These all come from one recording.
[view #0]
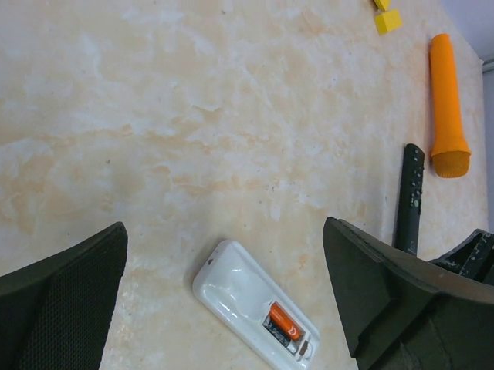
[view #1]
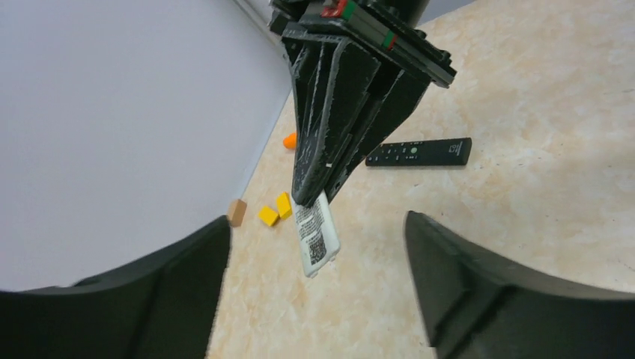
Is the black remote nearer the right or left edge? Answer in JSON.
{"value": "right"}
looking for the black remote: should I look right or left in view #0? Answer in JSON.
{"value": "right"}
